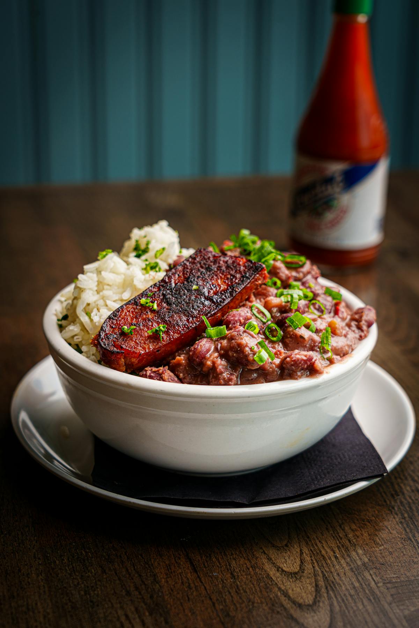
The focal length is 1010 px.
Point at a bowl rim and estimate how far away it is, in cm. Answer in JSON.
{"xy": [203, 390], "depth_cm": 44.0}
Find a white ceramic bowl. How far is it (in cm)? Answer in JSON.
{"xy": [206, 409], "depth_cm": 44.6}
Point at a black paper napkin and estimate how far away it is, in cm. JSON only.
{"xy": [247, 487], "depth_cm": 47.8}
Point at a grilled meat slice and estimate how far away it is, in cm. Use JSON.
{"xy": [176, 309], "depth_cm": 47.8}
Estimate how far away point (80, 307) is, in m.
0.487
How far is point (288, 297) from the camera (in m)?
0.491
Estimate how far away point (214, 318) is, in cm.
47.7
